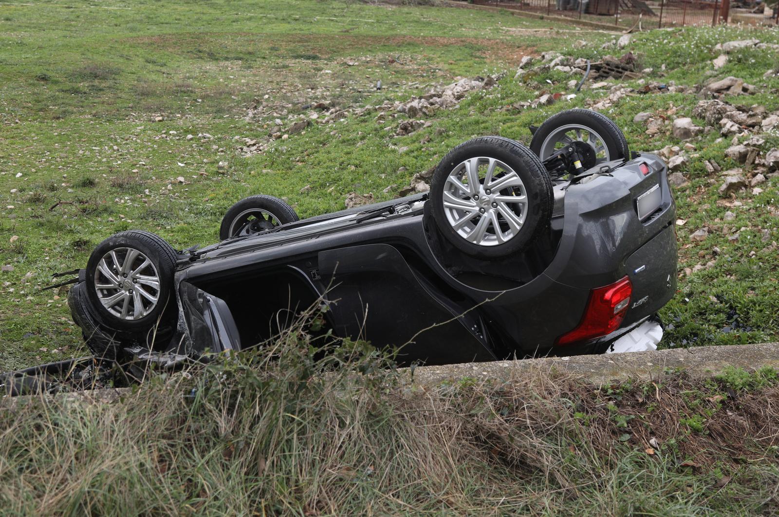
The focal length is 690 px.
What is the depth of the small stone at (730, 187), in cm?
719.9
